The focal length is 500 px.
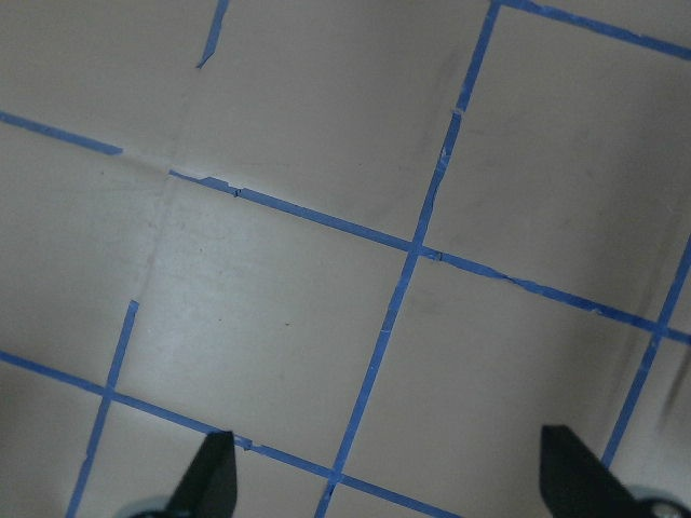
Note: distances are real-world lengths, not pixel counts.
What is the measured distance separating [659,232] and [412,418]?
28.6 cm

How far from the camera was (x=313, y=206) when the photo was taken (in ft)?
1.57

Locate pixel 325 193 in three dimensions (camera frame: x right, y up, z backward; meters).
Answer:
(-0.021, 0.062, -0.478)

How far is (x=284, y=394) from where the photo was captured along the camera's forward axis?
497mm

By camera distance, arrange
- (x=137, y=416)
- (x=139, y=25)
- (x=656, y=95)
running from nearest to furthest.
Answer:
(x=656, y=95)
(x=139, y=25)
(x=137, y=416)

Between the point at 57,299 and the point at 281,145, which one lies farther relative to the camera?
the point at 57,299

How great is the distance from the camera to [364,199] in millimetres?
476

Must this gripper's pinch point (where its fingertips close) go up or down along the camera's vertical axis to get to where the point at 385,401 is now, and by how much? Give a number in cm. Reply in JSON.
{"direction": "down", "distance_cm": 8.2}

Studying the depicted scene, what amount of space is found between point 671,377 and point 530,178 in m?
0.23

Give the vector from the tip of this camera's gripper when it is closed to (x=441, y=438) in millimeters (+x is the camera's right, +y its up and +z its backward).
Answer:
(79, -117, -328)

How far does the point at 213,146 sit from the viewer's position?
19.02 inches

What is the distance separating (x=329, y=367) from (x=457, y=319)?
5.18 inches

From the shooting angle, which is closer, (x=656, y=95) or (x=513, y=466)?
(x=656, y=95)

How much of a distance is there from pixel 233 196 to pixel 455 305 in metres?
0.24

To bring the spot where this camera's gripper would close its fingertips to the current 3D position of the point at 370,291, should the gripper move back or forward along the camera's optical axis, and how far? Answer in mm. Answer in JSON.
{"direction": "forward", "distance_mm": 322}

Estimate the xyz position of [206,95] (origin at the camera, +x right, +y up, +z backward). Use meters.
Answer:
(-0.135, 0.156, -0.480)

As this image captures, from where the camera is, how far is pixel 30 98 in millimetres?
494

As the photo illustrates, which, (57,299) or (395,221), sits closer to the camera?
(395,221)

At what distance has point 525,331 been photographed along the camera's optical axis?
1.553 feet

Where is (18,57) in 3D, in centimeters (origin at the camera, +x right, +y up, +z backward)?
(-32.4, 19.9, -49.1)

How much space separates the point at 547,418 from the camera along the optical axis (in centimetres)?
47.8

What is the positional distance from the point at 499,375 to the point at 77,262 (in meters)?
0.43

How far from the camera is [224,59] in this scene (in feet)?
1.56

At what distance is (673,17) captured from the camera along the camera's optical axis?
0.44 m

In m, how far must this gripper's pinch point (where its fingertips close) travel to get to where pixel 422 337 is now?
0.33

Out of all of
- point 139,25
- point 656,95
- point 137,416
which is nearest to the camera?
point 656,95

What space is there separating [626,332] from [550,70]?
0.825 ft
